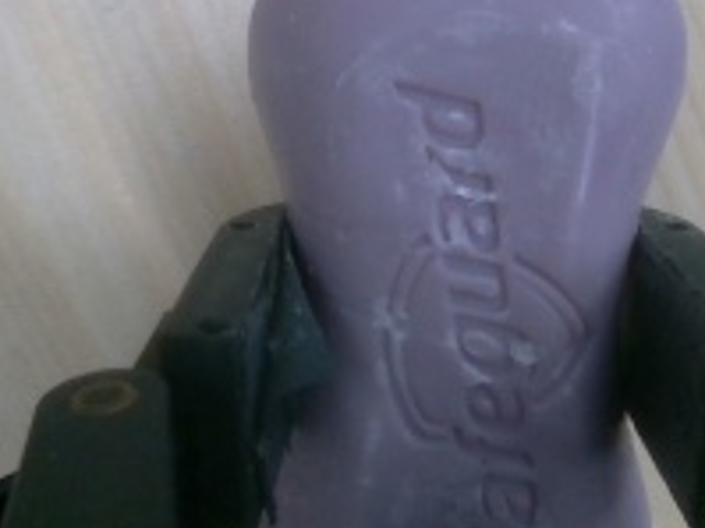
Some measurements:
How far from the spot at x=678, y=352 is the soap @ x=465, y=264? Answer in a sentence.
They're about 2.3 centimetres apart.
Estimate depth: the soap @ x=465, y=264. Tell me briefly.
About 8.0 centimetres.
What is the true 3D distance from the spot at x=185, y=334 to the spot at x=23, y=349? Tell me briefly.
Just about 7.5 centimetres.
Is the spot at x=23, y=349 more remote from the camera than the spot at x=185, y=334? Answer yes or no.
yes
quick check: the spot at x=678, y=352 or the spot at x=164, y=76 closer to cam? Tell me briefly.
Should be the spot at x=678, y=352.
